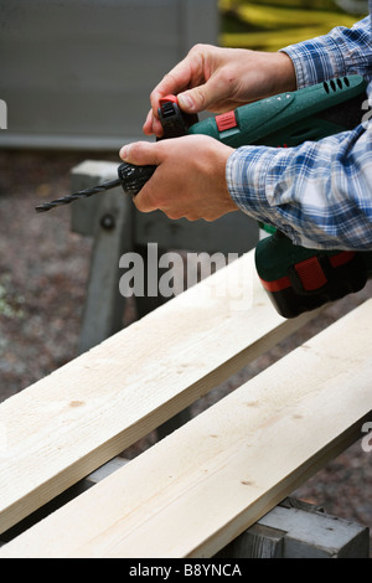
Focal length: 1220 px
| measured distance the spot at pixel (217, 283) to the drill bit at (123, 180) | 251 millimeters |
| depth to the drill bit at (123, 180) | 917 millimeters |
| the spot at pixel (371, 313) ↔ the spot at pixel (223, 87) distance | 254 millimeters |
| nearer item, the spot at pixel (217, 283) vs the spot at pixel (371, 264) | the spot at pixel (371, 264) |
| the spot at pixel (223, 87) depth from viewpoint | 984 millimeters |
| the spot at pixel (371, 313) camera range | 1094 millimeters |
